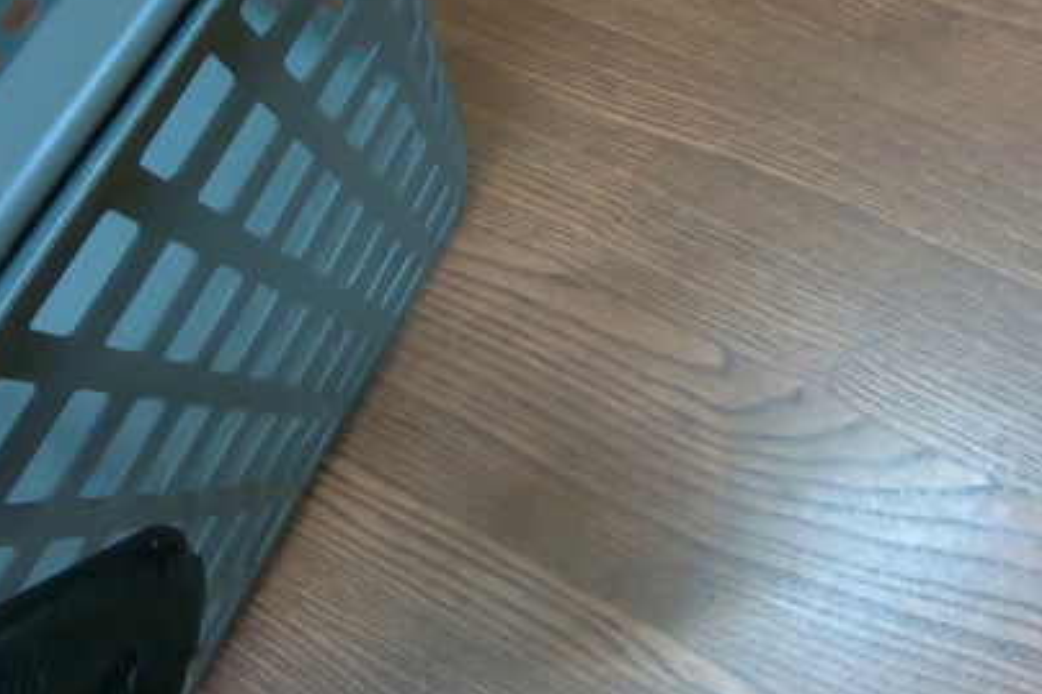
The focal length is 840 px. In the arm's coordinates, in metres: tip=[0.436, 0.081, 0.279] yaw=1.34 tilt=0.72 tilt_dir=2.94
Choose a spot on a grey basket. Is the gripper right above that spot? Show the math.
Grey basket: at (125, 290)
Going straight down, the gripper lands at: (647, 528)
Offset right in the image: about -0.103 m
Offset up in the image: about 0.049 m
Image right, in the arm's axes = (cos(yaw), sin(yaw)) = (cos(1.34), sin(1.34)) = (0.229, 0.973)
Image up, in the arm's axes = (-sin(yaw), cos(yaw)) = (-0.973, 0.229)
Move = offset right * image right + offset up * image up = -0.103 * (0.229, 0.973) + 0.049 * (-0.973, 0.229) = (-0.071, -0.089) m
Target = tip + move = (0.436, 0.081) + (-0.071, -0.089) = (0.365, -0.008) m
Length of the move = sqrt((-0.071)^2 + (-0.089)^2) = 0.114 m
Lined up (within 0.02 m)? 0.114 >= 0.02, so no
